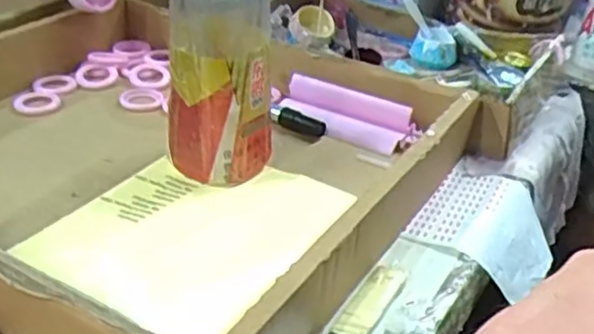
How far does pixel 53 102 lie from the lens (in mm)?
562

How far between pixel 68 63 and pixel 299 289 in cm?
40.1

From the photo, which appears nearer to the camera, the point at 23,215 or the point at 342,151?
the point at 23,215

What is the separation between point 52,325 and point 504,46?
0.538 metres

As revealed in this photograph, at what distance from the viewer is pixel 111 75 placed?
60.8 cm

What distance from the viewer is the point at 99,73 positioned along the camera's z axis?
606 mm

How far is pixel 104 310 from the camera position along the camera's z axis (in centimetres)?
29.3

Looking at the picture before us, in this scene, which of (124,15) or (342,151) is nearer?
(342,151)

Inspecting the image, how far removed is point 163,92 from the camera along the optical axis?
58.1cm

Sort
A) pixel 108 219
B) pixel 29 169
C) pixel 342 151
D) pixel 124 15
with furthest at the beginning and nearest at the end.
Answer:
pixel 124 15
pixel 342 151
pixel 29 169
pixel 108 219

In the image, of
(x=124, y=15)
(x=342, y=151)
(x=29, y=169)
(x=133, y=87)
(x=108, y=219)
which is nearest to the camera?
(x=108, y=219)

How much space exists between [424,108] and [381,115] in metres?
0.036

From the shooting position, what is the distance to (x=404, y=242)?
443 mm

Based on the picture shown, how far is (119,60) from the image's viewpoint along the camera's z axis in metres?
0.623

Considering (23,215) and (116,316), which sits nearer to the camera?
(116,316)

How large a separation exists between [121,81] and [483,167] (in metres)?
0.325

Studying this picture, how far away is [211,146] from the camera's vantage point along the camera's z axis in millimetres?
450

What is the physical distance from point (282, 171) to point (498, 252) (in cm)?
16.3

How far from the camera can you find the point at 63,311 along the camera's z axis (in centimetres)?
29.4

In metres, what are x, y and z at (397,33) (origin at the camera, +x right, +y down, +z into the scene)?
(0.112, -0.149, 0.745)

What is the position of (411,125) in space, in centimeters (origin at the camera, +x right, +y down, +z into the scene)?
(9.2, -3.3, 53.9)

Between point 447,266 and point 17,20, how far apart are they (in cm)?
42.8

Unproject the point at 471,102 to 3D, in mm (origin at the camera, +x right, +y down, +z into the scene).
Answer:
(133, -49, 507)
